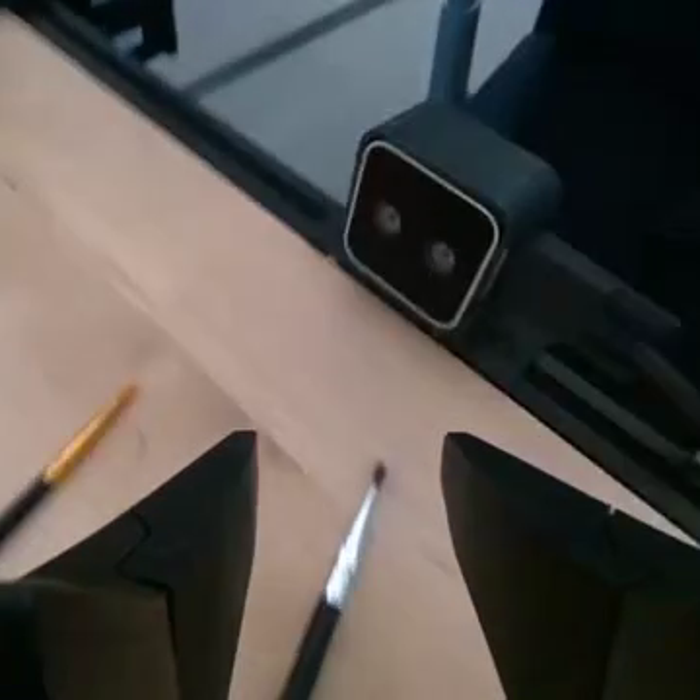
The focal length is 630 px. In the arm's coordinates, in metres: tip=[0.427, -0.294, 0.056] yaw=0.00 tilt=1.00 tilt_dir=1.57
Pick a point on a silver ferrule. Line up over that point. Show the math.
Silver ferrule: pixel (337, 570)
Where the gripper would land: (339, 570)
Error right in the picture ≈ -0.001 m
Error up in the picture ≈ 0.000 m
Picture right, in the arm's axes = (cos(yaw), sin(yaw)) = (cos(0.00), sin(0.00)) = (1.000, 0.000)
Picture up, in the arm's axes = (-sin(yaw), cos(yaw)) = (0.000, 1.000)
Move = error right × picture right + error up × picture up = -0.001 × (1.000, 0.000) + 0.000 × (0.000, 1.000) = (-0.001, 0.000) m
Goal = tip + move = (0.427, -0.294) + (-0.001, 0.000) = (0.426, -0.294) m
Length of the move = √((-0.001)² + 0.000²) = 0.001 m
Lined up already (within 0.02 m)? 0.001 < 0.02, so yes
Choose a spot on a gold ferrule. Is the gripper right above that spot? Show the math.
Gold ferrule: pixel (84, 442)
Where the gripper would land: (339, 570)
Error right in the picture ≈ -0.067 m
Error up in the picture ≈ 0.032 m
Picture right, in the arm's axes = (cos(yaw), sin(yaw)) = (cos(0.00), sin(0.00)) = (1.000, 0.000)
Picture up, in the arm's axes = (-sin(yaw), cos(yaw)) = (0.000, 1.000)
Move = error right × picture right + error up × picture up = -0.067 × (1.000, 0.000) + 0.032 × (0.000, 1.000) = (-0.067, 0.032) m
Goal = tip + move = (0.427, -0.294) + (-0.067, 0.032) = (0.360, -0.262) m
Length of the move = √((-0.067)² + 0.032²) = 0.074 m
Lined up (within 0.02 m)? 0.074 ≥ 0.02, so no
